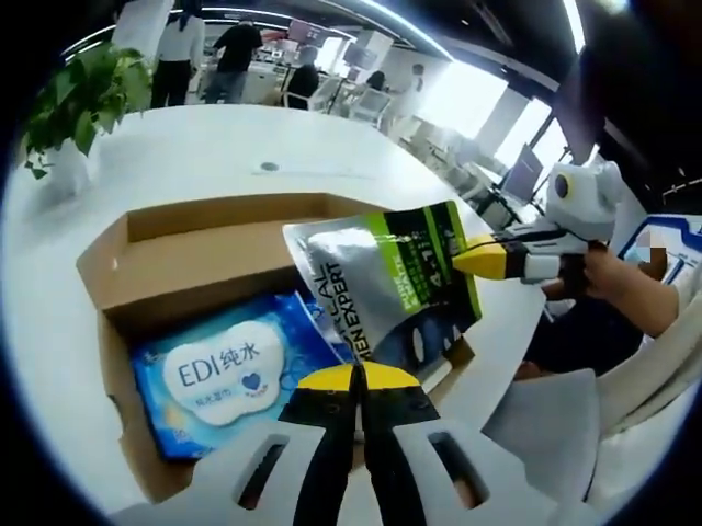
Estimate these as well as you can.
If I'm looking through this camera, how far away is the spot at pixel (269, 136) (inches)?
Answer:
21.7
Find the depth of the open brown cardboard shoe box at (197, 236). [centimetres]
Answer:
23.0
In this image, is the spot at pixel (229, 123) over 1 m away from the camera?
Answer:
Nope
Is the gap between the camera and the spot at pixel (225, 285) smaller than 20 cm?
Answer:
Yep
